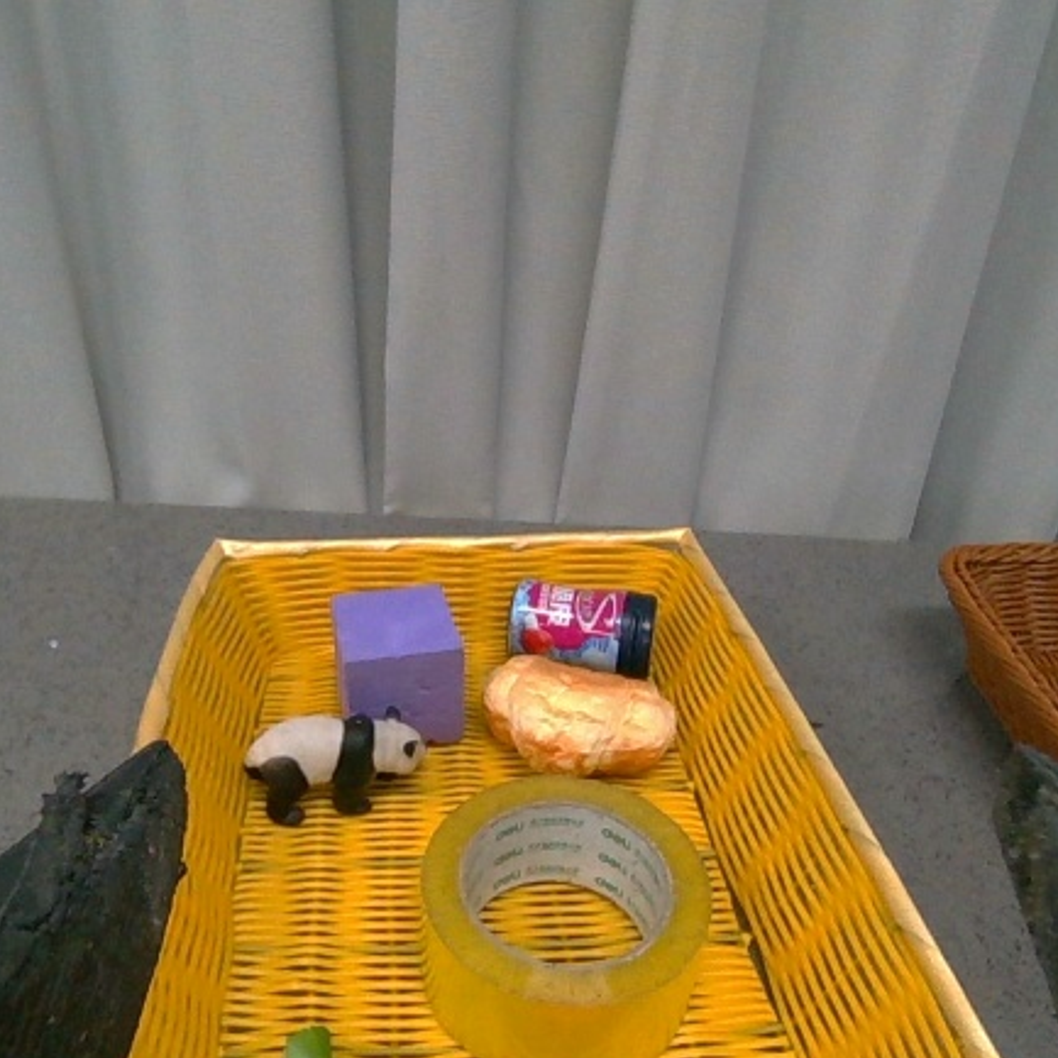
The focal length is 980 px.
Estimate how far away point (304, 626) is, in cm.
55.9
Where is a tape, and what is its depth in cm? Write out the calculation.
Position in the image: (572, 1025)
Endpoints: (423, 932), (704, 932)
Span in the image = 704 - 423 = 281 px
Actual span ≈ 10.1 cm
Depth = focal length * actual span / span in the image = 980 * 10.1 / 281 = 35.2 cm
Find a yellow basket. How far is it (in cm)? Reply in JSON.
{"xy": [831, 1042], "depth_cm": 35.4}
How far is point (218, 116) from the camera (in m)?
0.559
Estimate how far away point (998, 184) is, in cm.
59.4
